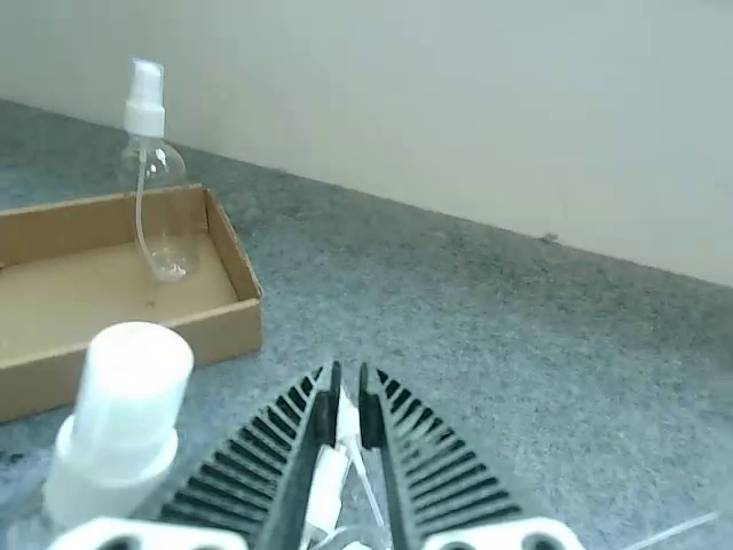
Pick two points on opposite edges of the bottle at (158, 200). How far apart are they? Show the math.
Actual span ≈ 13.4 cm
Edges: (131, 86), (178, 280)
Span in pixels = √((178 - 131)² + (280 - 86)²) = 200 px
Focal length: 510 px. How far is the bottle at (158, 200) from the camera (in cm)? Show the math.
Distance from the camera = focal length × actual span / span in pixels = 510 × 13.4 / 200 = 34.2 cm
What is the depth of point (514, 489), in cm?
8.5
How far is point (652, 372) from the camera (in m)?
0.353
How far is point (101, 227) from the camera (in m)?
0.389
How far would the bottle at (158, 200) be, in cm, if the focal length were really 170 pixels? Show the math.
Distance from the camera = focal length × actual span / span in pixels = 170 × 13.4 / 200 = 11.4 cm
